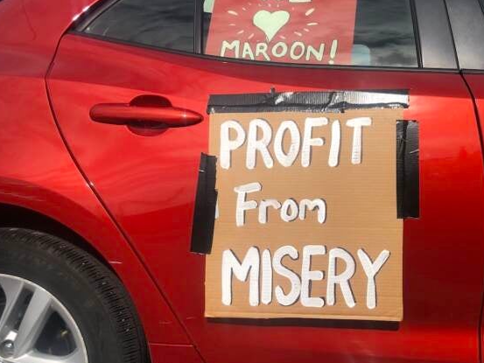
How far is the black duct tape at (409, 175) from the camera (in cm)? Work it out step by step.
Opposite edges: (408, 120), (407, 218)
True size ≈ 25.4 cm
Apparent size = √((408 - 407)² + (218 - 120)²) = 98 px
Focal length ≈ 570 px
Depth = focal length · true size / apparent size = 570 · 25.4 / 98 = 147.7 cm
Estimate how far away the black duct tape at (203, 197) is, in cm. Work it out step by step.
Opposite edges: (210, 155), (200, 254)
True size ≈ 26.6 cm
Apparent size = √((210 - 200)² + (254 - 155)²) = 100 px
Depth = focal length · true size / apparent size = 570 · 26.6 / 100 = 151.6 cm
